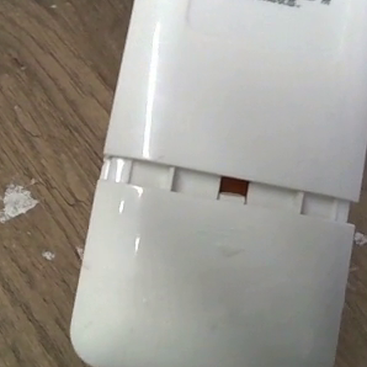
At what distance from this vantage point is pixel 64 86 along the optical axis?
11.05 inches

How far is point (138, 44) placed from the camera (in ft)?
0.31

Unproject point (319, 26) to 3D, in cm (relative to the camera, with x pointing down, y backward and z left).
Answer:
(-3.2, -9.5, -2.8)

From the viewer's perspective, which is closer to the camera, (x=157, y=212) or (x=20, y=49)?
(x=157, y=212)

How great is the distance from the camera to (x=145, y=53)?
0.305 ft

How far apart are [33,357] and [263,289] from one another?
0.482 feet

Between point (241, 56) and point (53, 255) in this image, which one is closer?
point (241, 56)

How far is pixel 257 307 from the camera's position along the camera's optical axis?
0.09 m

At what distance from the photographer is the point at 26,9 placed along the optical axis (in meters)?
0.30

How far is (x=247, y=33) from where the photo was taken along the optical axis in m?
0.09

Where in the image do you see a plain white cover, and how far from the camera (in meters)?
(215, 287), 0.092 meters

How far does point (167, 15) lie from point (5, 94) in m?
0.20

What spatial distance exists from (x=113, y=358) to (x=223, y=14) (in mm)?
70

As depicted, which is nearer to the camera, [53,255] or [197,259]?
[197,259]

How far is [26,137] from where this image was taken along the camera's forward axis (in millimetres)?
257

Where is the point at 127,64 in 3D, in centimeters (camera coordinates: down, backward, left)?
(-2.3, -9.4, 1.1)

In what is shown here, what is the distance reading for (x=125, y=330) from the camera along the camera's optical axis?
9.1 cm
